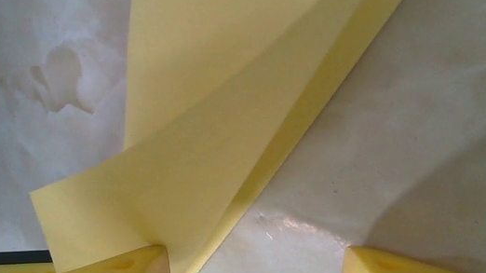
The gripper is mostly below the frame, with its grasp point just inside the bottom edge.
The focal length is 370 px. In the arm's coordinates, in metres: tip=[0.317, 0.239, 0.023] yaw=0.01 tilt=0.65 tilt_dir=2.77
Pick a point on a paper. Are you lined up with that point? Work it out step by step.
Paper: pixel (246, 37)
Going straight down, the gripper lands at: (284, 241)
Error right in the image ≈ -0.009 m
Error up in the image ≈ 0.056 m
Image right, in the arm's axes = (cos(yaw), sin(yaw)) = (cos(0.01), sin(0.01)) = (1.000, 0.010)
Image up, in the arm's axes = (-sin(yaw), cos(yaw)) = (-0.010, 1.000)
Move = error right * image right + error up * image up = -0.009 * (1.000, 0.010) + 0.056 * (-0.010, 1.000) = (-0.010, 0.056) m
Goal = tip + move = (0.317, 0.239) + (-0.010, 0.056) = (0.307, 0.295) m
Distance to move = sqrt((-0.010)^2 + 0.056^2) = 0.057 m
Lined up (within 0.02 m)? 0.057 >= 0.02, so no
